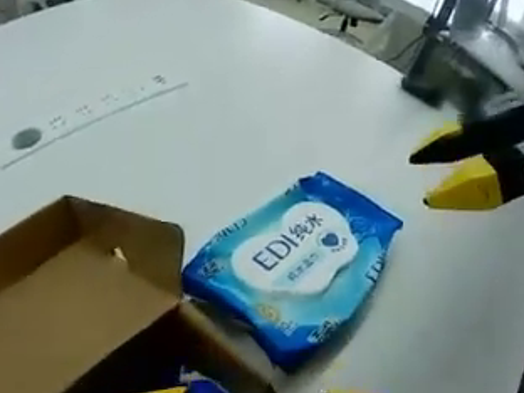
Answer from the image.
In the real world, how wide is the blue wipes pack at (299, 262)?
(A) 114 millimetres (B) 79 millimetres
(A)
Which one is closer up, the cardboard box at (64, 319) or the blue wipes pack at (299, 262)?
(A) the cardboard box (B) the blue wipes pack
(A)
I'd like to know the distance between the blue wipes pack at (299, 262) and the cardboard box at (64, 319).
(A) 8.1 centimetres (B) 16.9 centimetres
(B)
